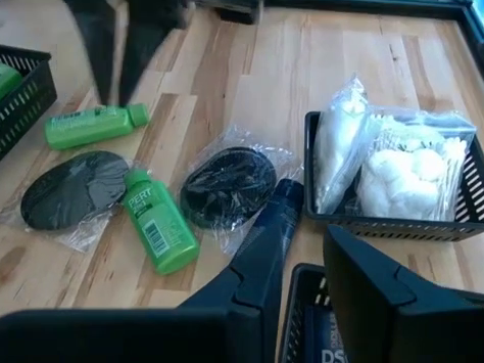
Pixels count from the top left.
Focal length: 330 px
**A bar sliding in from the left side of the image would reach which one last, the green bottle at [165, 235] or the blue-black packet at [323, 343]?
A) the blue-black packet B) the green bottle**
A

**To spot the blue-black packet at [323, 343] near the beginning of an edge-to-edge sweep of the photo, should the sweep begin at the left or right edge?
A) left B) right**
B

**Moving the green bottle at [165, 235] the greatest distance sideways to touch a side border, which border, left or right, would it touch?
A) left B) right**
B

